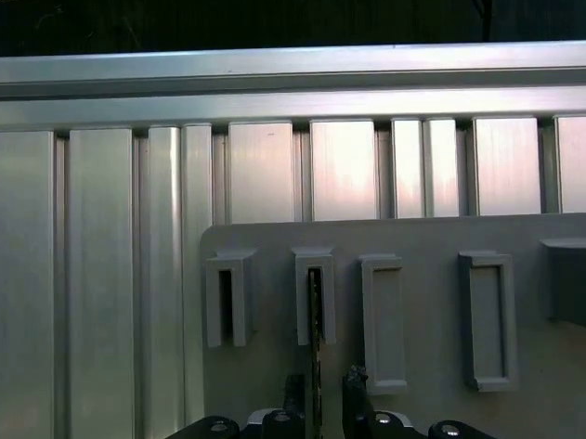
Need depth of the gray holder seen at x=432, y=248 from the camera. around 6.7 inches
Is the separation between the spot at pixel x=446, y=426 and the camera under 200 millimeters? yes
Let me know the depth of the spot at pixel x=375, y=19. around 39.4 inches
